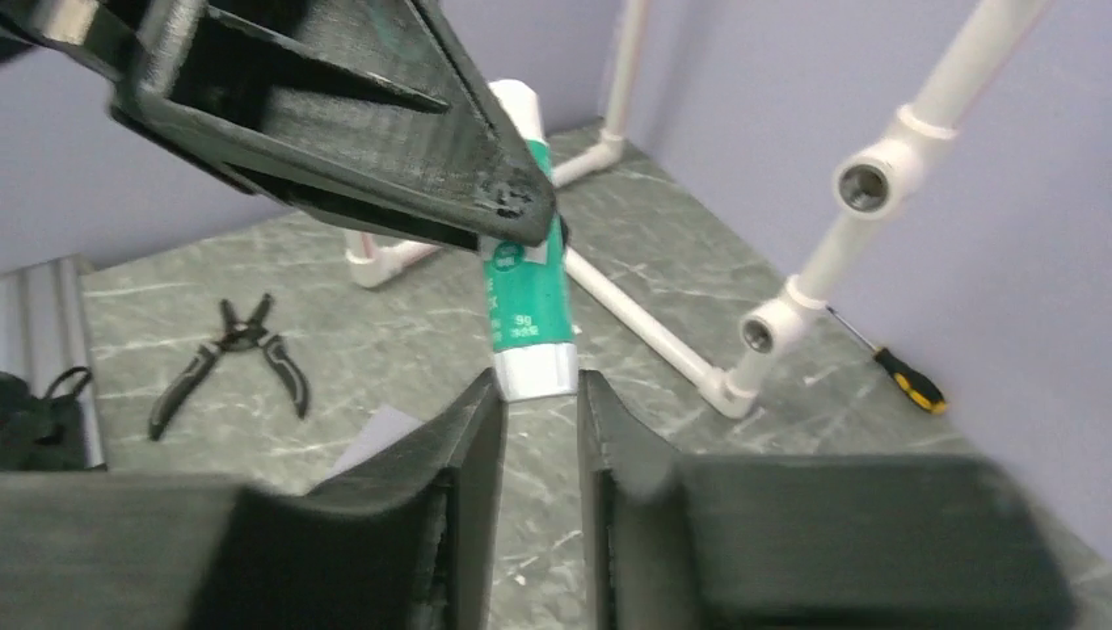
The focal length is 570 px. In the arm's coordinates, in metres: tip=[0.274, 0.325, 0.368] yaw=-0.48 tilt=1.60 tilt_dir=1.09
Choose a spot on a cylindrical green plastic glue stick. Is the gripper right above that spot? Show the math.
Cylindrical green plastic glue stick: at (526, 281)
Going straight down, the gripper lands at: (544, 383)
Offset right in the picture ≈ -0.005 m
Offset up in the picture ≈ 0.005 m
Picture right, in the arm's axes = (cos(yaw), sin(yaw)) = (cos(-0.48), sin(-0.48)) = (0.887, -0.462)
Picture up, in the arm's axes = (-sin(yaw), cos(yaw)) = (0.462, 0.887)
Move = offset right · picture right + offset up · picture up = -0.005 · (0.887, -0.462) + 0.005 · (0.462, 0.887) = (-0.002, 0.007) m
Goal = tip + move = (0.274, 0.325) + (-0.002, 0.007) = (0.272, 0.332) m
Distance to move = √((-0.002)² + 0.007²) = 0.007 m
Lined up (within 0.02 m)? 0.007 < 0.02, so yes
